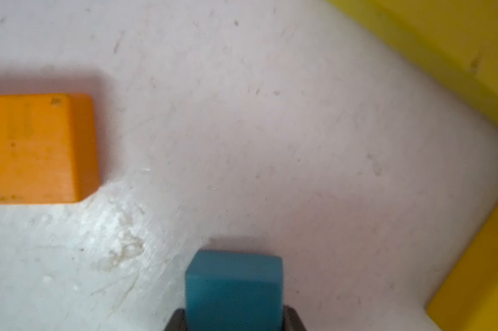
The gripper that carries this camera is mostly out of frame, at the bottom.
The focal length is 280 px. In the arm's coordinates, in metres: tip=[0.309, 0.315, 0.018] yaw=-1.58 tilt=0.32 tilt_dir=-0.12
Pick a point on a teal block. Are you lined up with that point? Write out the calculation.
Teal block: at (235, 285)
Spot straight below the gripper: (246, 324)
Error right in the picture ≈ -0.004 m
Error up in the picture ≈ 0.022 m
Picture right, in the arm's axes = (cos(yaw), sin(yaw)) = (cos(-1.58), sin(-1.58)) = (-0.009, -1.000)
Picture up, in the arm's axes = (-sin(yaw), cos(yaw)) = (1.000, -0.009)
Move = error right × picture right + error up × picture up = -0.004 × (-0.009, -1.000) + 0.022 × (1.000, -0.009) = (0.022, 0.004) m
New position = tip + move = (0.309, 0.315) + (0.022, 0.004) = (0.331, 0.319) m
Distance to move = √(0.022² + 0.004²) = 0.022 m
Lined up (within 0.02 m)? 0.022 ≥ 0.02, so no
